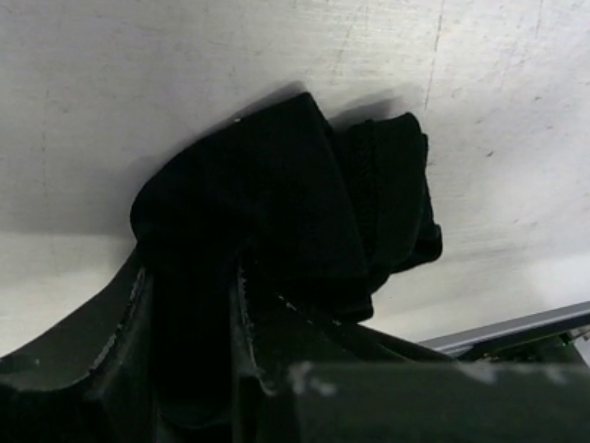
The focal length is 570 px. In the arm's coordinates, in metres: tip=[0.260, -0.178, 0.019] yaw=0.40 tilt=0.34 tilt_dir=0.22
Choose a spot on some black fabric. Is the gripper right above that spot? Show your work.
Black fabric: pixel (328, 209)
Going straight down, the gripper lands at: (191, 222)
Error right in the picture ≈ 0.029 m
Error up in the picture ≈ 0.018 m
Picture right, in the arm's axes = (cos(yaw), sin(yaw)) = (cos(0.40), sin(0.40)) = (0.921, 0.389)
Picture up, in the arm's axes = (-sin(yaw), cos(yaw)) = (-0.389, 0.921)
Move = error right × picture right + error up × picture up = 0.029 × (0.921, 0.389) + 0.018 × (-0.389, 0.921) = (0.020, 0.028) m
Goal = tip + move = (0.260, -0.178) + (0.020, 0.028) = (0.280, -0.150) m
Distance to move = √(0.020² + 0.028²) = 0.034 m
Lined up (within 0.02 m)? 0.034 ≥ 0.02, so no
